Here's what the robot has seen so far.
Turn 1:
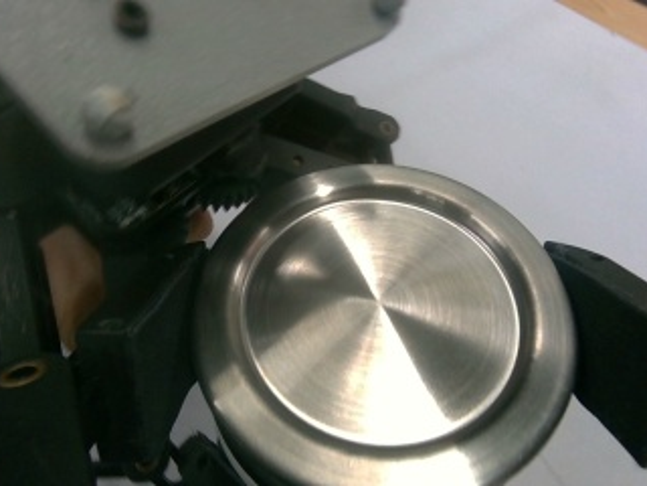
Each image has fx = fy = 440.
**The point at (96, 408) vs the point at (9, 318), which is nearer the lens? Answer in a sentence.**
That's the point at (96, 408).

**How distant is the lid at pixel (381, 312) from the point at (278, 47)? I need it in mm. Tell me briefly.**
Close to 45 mm.

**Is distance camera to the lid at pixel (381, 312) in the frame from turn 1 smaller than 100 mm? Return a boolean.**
true

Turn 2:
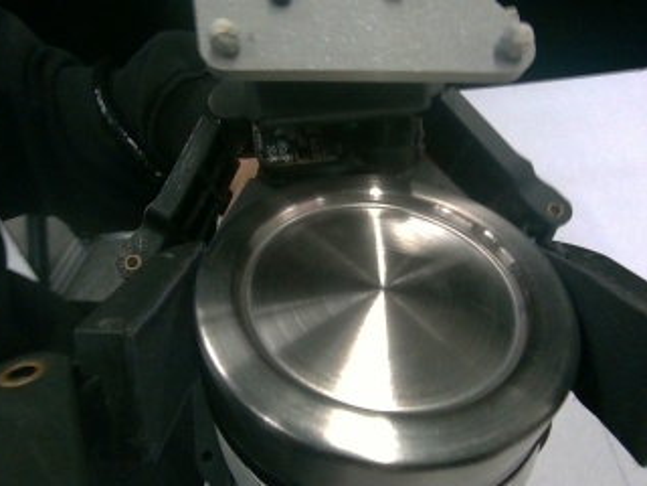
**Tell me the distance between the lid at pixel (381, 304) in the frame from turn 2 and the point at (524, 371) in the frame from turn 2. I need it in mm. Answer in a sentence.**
They're about 25 mm apart.

